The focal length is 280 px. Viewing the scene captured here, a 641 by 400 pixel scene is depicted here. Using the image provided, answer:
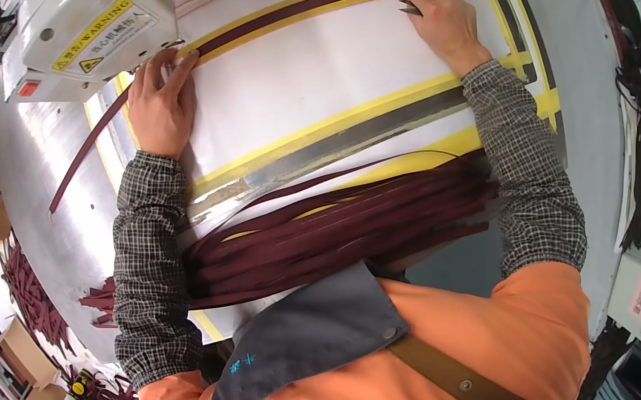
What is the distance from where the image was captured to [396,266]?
1.419ft

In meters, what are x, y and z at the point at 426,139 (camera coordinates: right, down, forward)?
(0.165, -0.094, 0.399)

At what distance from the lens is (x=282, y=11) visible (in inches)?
12.12

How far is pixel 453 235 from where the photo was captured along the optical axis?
17.19 inches

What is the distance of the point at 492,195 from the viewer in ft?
1.344

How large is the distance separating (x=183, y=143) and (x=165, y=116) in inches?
2.04

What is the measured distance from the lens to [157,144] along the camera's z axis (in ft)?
0.981

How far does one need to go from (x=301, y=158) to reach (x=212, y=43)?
0.209 m

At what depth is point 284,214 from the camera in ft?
1.267

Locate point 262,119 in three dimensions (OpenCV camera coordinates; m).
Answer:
(-0.079, -0.107, 0.353)

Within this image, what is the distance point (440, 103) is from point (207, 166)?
359mm

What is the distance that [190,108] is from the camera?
321 millimetres

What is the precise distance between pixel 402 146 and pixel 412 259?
0.189m

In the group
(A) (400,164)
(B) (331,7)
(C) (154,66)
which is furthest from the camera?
(A) (400,164)

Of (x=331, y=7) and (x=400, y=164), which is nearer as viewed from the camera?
(x=331, y=7)

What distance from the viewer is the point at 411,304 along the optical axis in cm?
26.2

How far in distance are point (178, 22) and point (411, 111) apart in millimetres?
372

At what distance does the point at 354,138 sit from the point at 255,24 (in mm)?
215

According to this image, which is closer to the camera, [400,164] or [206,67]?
[206,67]

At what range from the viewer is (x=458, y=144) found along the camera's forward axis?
393 mm

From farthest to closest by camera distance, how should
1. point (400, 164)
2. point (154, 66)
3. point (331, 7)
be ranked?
point (400, 164) > point (331, 7) > point (154, 66)

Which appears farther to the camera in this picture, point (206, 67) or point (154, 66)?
point (206, 67)

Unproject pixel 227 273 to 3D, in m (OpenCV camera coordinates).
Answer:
(-0.136, 0.107, 0.376)
